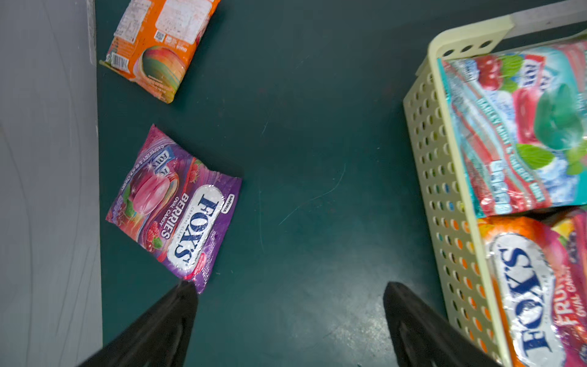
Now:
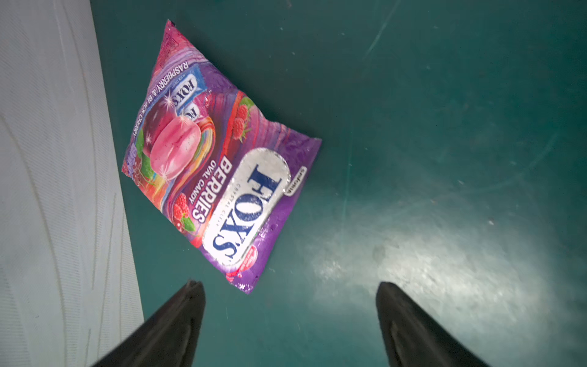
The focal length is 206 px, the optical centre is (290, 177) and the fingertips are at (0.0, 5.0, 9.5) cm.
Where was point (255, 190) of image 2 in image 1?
[203, 209]
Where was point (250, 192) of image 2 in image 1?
[200, 211]
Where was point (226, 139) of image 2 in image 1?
[185, 183]
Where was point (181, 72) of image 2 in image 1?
[159, 150]
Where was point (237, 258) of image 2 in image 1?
[192, 262]
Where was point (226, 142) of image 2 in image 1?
[185, 184]
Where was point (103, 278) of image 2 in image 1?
[69, 318]
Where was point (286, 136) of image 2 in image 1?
[219, 177]
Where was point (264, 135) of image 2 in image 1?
[207, 178]
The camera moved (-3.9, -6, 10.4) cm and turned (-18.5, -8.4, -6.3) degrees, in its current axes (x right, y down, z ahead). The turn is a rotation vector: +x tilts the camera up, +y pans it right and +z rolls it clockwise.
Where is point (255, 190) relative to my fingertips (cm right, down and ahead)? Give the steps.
In image 1: (203, 209)
Lens distortion: small
Without the rotation = (203, 209) rotated by (18.5, 8.4, 6.3) degrees = (237, 134)
Disparity in y = 134 - 190 = -56 px
Pixels from centre = 134 - 177 = -43 px
Depth = (focal length · move down - pixels from centre · move ahead) / disparity = (206 · (-6) - (-43) · 10.4) / (-56) = (-1236 - (-447.2)) / (-56) = -788.8 / (-56) = 14.1 cm
Right of the camera = (x - centre x) · depth / focal length = (255 - 290) · 14.1 / 206 = -2.4 cm
Down from the camera = (y - centre y) · depth / focal length = (190 - 177) · 14.1 / 206 = 0.9 cm
Offset = (right, down, depth) - fingertips = (-2.4, 0.9, 14.1) - (0.0, 5.0, 9.5) = (-2.4, -4.1, 4.6) cm
Between the fingers? no
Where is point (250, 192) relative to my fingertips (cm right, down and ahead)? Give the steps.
In image 1: (200, 211)
Lens distortion: small
Without the rotation = (200, 211) rotated by (18.5, 8.4, 6.3) degrees = (234, 136)
Disparity in y = 136 - 192 = -56 px
Pixels from centre = 136 - 177 = -41 px
Depth = (focal length · move down - pixels from centre · move ahead) / disparity = (206 · (-6) - (-41) · 10.4) / (-56) = (-1236 - (-426.4)) / (-56) = -809.6 / (-56) = 14.5 cm
Right of the camera = (x - centre x) · depth / focal length = (250 - 290) · 14.5 / 206 = -2.8 cm
Down from the camera = (y - centre y) · depth / focal length = (192 - 177) · 14.5 / 206 = 1.1 cm
Offset = (right, down, depth) - fingertips = (-2.8, 1.1, 14.5) - (0.0, 5.0, 9.5) = (-2.8, -3.9, 5.0) cm
Between the fingers? no
